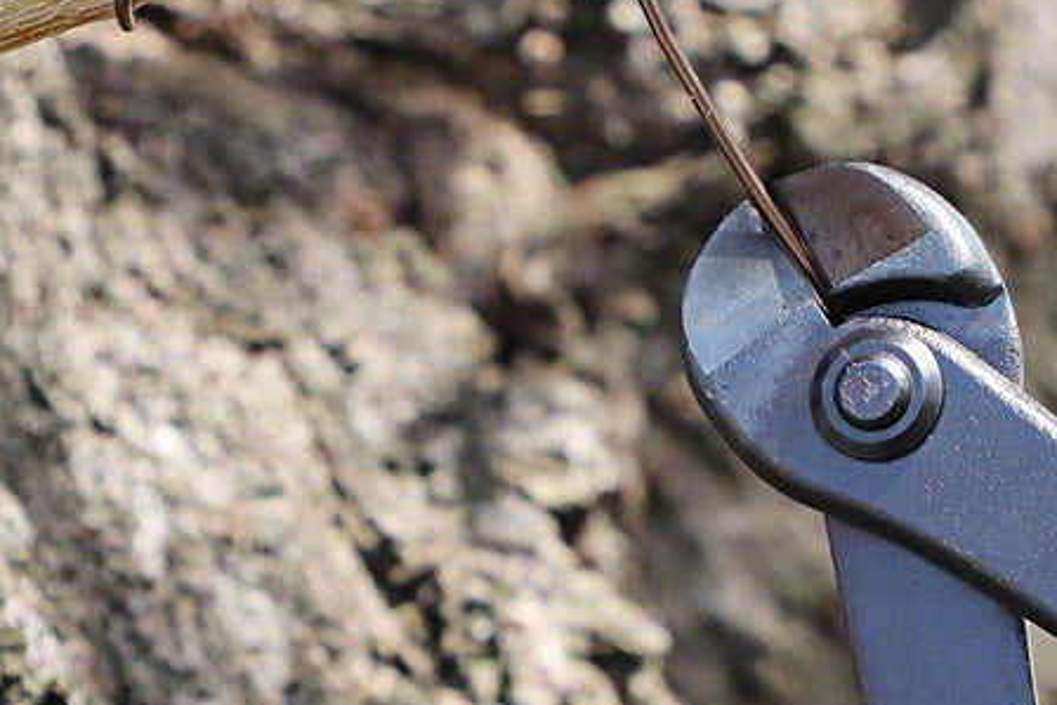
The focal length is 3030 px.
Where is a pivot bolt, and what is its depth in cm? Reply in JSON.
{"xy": [878, 394], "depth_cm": 28.7}
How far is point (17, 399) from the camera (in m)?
0.353
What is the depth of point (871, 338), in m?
0.291
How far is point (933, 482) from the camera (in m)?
0.287
